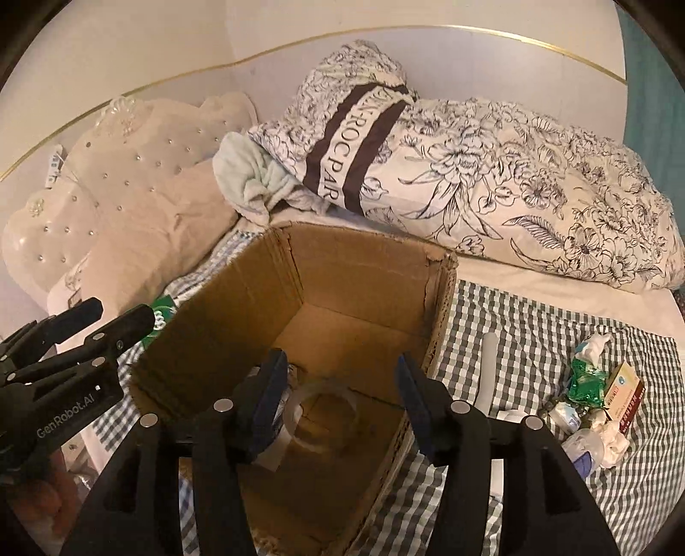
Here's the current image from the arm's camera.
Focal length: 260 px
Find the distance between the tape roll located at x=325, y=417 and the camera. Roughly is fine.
11 inches
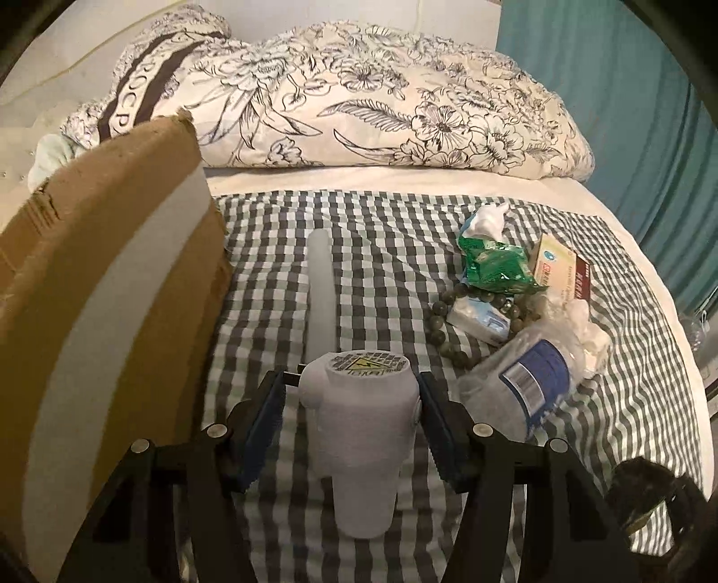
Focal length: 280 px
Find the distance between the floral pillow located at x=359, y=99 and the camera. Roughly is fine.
12 inches
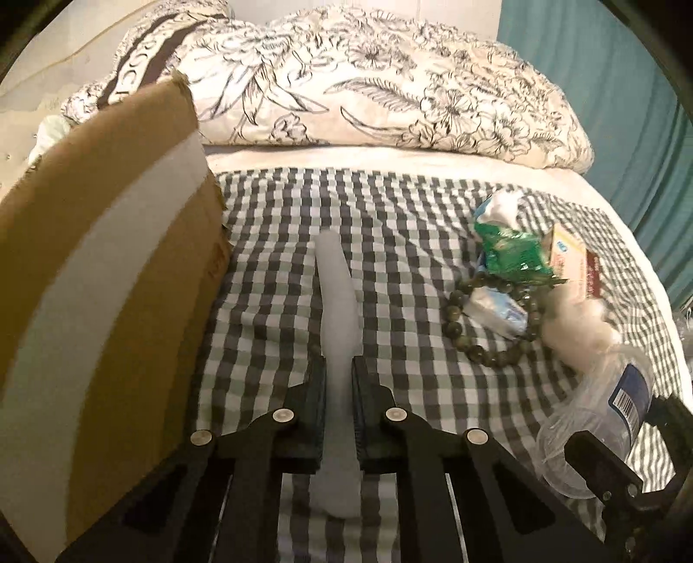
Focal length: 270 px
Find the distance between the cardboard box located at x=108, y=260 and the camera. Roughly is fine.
3 inches
